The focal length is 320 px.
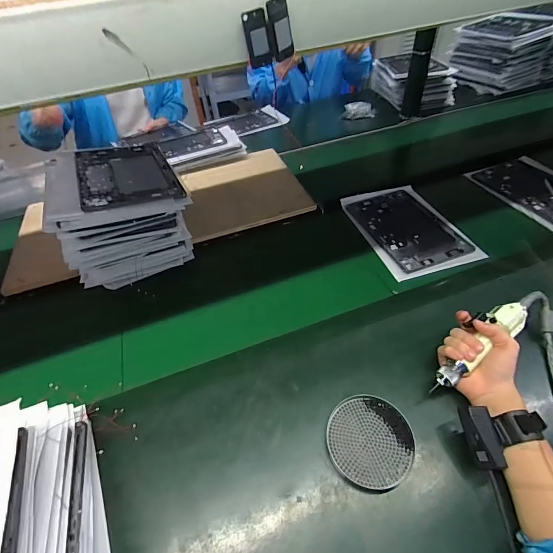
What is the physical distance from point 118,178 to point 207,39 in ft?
1.523

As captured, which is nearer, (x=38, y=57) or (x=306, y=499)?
(x=38, y=57)

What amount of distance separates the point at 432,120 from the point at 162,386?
1341 mm

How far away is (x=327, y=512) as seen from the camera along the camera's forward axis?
39.7 cm

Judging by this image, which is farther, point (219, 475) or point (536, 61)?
point (536, 61)

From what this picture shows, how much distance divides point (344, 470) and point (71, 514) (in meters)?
0.325

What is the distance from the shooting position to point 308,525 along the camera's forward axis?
391 millimetres

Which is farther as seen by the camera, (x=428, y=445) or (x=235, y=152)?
(x=235, y=152)

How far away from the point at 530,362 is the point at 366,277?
293 mm

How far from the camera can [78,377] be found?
19.96 inches

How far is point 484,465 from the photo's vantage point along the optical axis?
38.5 cm

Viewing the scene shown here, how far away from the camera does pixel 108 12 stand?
0.215 meters

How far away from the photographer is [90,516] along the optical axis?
1.264ft

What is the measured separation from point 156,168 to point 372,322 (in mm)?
524

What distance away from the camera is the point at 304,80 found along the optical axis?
50.18 inches

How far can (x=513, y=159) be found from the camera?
2.714 feet

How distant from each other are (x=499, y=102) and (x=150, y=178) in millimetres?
1202

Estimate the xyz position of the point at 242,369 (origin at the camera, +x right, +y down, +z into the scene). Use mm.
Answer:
(-54, 150, 521)

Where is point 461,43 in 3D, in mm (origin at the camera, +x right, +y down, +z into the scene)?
(667, -839, 1165)

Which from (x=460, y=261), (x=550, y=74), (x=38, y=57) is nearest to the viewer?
(x=38, y=57)

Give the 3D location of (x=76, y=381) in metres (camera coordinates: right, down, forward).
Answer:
(-0.309, 0.162, 0.501)

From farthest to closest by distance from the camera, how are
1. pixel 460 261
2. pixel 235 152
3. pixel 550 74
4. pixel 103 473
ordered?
1. pixel 550 74
2. pixel 235 152
3. pixel 460 261
4. pixel 103 473

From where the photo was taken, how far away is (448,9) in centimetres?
28.5
